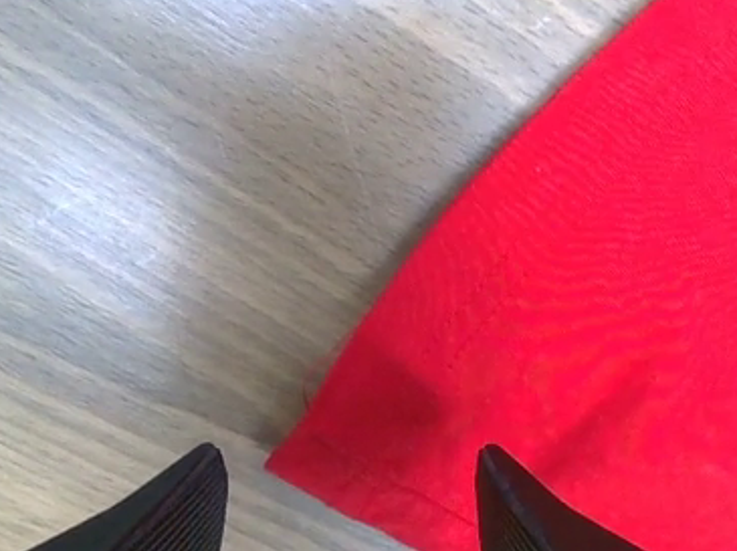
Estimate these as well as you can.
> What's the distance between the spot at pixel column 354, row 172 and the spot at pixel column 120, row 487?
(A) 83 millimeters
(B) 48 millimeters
(A) 83 millimeters
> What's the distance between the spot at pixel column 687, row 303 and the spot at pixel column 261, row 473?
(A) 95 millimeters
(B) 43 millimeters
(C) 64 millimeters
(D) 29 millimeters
(A) 95 millimeters
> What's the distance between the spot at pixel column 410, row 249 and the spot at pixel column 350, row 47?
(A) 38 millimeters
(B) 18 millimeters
(A) 38 millimeters
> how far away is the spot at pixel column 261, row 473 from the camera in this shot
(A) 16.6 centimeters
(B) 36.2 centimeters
(A) 16.6 centimeters
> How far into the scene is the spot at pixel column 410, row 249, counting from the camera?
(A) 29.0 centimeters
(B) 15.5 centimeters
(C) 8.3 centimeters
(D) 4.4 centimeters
(B) 15.5 centimeters
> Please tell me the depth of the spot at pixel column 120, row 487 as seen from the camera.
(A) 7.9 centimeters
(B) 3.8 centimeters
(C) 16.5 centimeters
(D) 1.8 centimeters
(C) 16.5 centimeters
